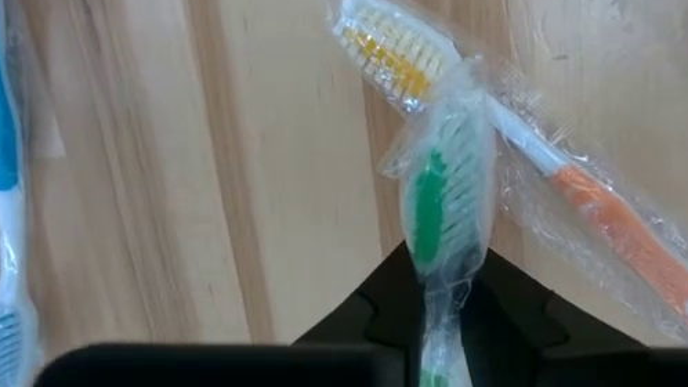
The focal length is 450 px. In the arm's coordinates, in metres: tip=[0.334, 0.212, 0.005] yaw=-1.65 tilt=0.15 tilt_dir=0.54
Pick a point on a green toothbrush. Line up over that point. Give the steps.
Green toothbrush: pixel (431, 209)
Going straight down, the gripper lands at: (441, 233)
Offset right in the image: about -0.002 m
Offset up in the image: about 0.017 m
Image right, in the arm's axes = (cos(yaw), sin(yaw)) = (cos(-1.65), sin(-1.65)) = (-0.079, -0.997)
Image up, in the arm's axes = (-sin(yaw), cos(yaw)) = (0.997, -0.079)
Move = offset right * image right + offset up * image up = -0.002 * (-0.079, -0.997) + 0.017 * (0.997, -0.079) = (0.017, 0.001) m
Target = tip + move = (0.334, 0.212) + (0.017, 0.001) = (0.351, 0.213) m
Distance to move = sqrt(0.017^2 + 0.001^2) = 0.017 m
Lined up to begin with (within 0.02 m)? 0.017 < 0.02, so yes
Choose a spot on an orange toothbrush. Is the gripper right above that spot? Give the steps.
Orange toothbrush: pixel (562, 176)
Going straight down, the gripper lands at: (441, 233)
Offset right in the image: about 0.032 m
Offset up in the image: about 0.017 m
Image right, in the arm's axes = (cos(yaw), sin(yaw)) = (cos(-1.65), sin(-1.65)) = (-0.079, -0.997)
Image up, in the arm's axes = (-sin(yaw), cos(yaw)) = (0.997, -0.079)
Move = offset right * image right + offset up * image up = 0.032 * (-0.079, -0.997) + 0.017 * (0.997, -0.079) = (0.014, -0.033) m
Target = tip + move = (0.334, 0.212) + (0.014, -0.033) = (0.348, 0.179) m
Distance to move = sqrt(0.014^2 + (-0.033)^2) = 0.036 m
Lined up (within 0.02 m)? 0.036 >= 0.02, so no
